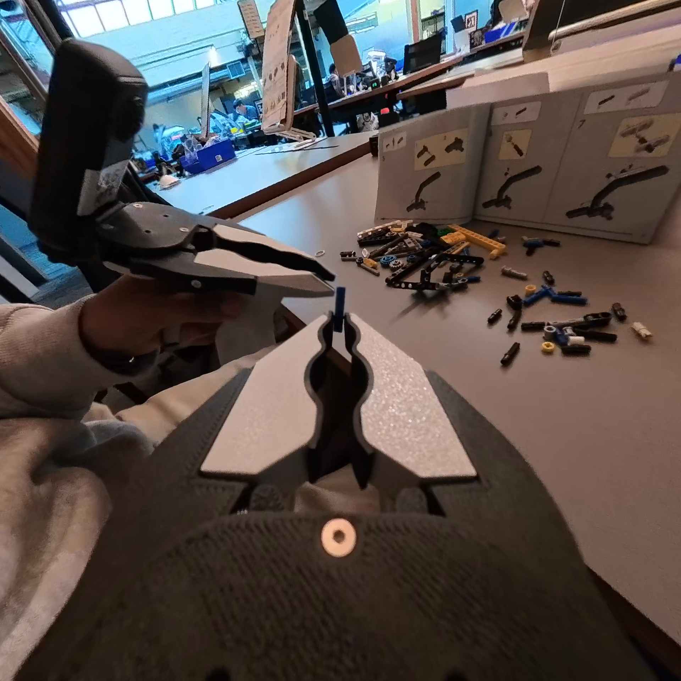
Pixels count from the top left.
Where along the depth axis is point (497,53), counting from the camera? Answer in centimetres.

334.1cm

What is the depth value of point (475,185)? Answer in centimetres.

36.8cm

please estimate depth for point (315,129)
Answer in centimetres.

409.8cm

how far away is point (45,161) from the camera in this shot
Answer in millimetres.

149mm

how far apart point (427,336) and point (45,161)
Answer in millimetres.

273mm

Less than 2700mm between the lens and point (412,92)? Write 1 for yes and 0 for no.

1

